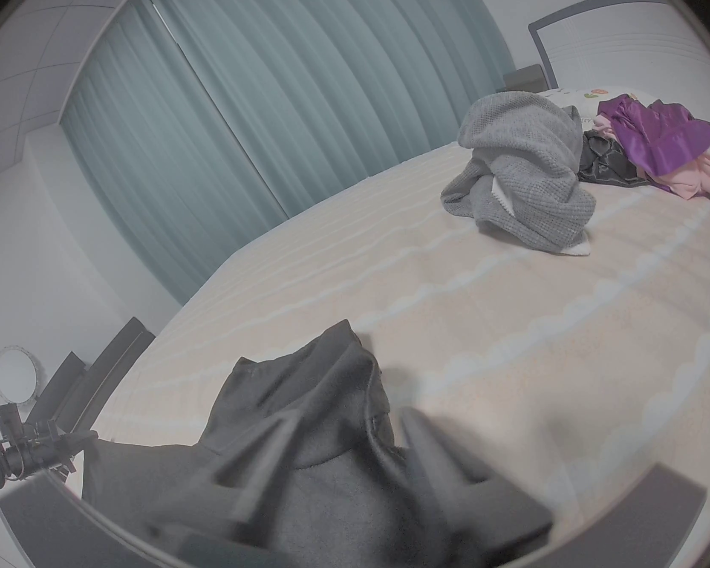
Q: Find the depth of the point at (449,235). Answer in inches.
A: 9.3
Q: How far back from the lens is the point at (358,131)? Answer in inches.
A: 43.7
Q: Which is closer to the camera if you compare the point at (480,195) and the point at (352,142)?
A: point at (480,195)
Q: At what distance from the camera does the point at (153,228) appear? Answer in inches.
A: 58.3
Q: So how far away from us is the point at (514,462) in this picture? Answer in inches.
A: 2.6
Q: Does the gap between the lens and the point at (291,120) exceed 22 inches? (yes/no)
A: yes
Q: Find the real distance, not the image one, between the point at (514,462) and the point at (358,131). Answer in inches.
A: 55.3
